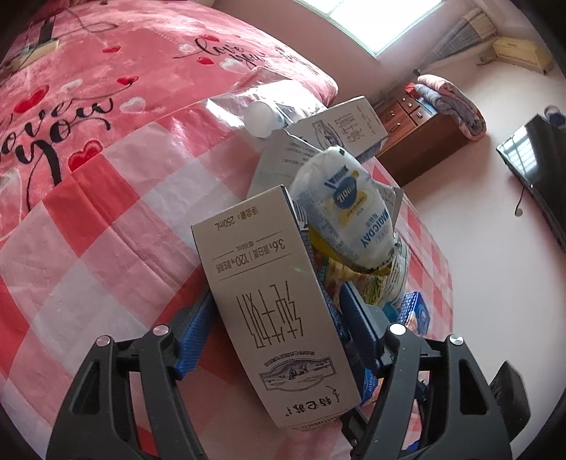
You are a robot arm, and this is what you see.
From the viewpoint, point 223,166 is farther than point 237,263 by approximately five centimetres.
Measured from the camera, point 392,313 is nineteen centimetres away.
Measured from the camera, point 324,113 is eighteen centimetres away.
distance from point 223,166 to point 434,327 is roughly thirty-six centimetres
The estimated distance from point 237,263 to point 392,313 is eighteen centimetres.
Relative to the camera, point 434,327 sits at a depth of twenty-five centimetres.
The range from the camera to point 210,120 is sixteen centimetres.
